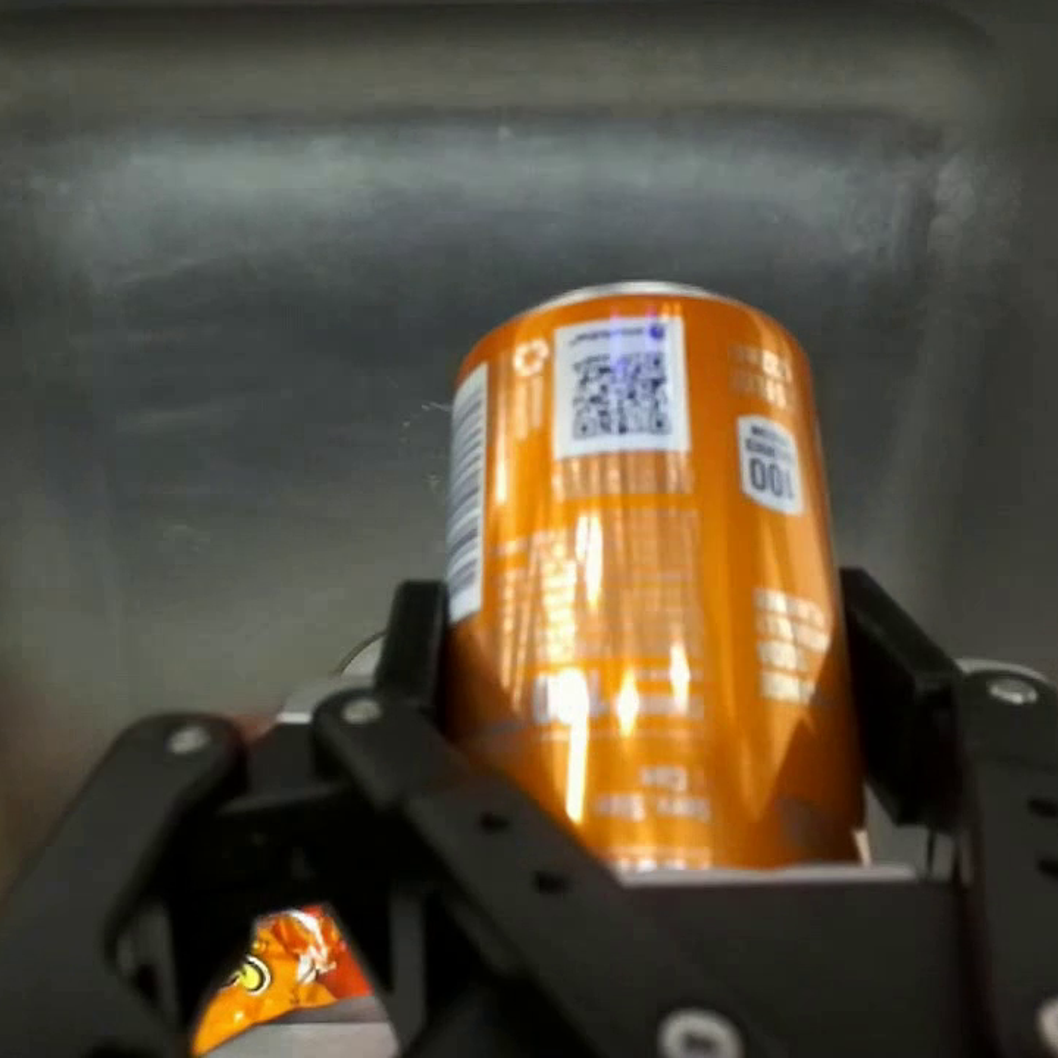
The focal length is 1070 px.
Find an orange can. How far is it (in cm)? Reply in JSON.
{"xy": [647, 644], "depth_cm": 13.0}
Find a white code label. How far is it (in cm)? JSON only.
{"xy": [764, 443], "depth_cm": 14.6}
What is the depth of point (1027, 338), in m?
0.320
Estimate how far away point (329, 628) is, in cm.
42.6
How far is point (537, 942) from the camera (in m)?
0.078
